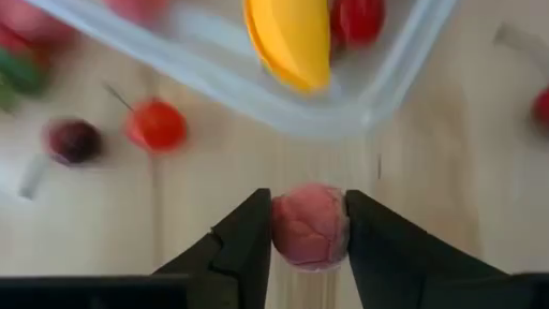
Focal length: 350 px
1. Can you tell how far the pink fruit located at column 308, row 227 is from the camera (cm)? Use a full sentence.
In this image, the depth of the pink fruit located at column 308, row 227 is roughly 9cm.
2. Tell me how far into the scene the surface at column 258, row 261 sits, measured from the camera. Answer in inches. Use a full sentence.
The z-distance from the camera to the surface at column 258, row 261 is 3in.
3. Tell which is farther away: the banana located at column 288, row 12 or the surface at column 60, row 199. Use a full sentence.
Of the banana located at column 288, row 12 and the surface at column 60, row 199, the more distant from the viewpoint is the surface at column 60, row 199.
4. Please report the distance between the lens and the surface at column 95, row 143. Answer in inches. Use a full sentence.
In camera coordinates, the surface at column 95, row 143 has a depth of 6in.
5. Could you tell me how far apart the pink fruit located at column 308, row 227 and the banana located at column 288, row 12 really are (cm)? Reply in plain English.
Straight-line distance, the pink fruit located at column 308, row 227 to the banana located at column 288, row 12: 9cm.
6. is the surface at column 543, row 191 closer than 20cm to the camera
Yes
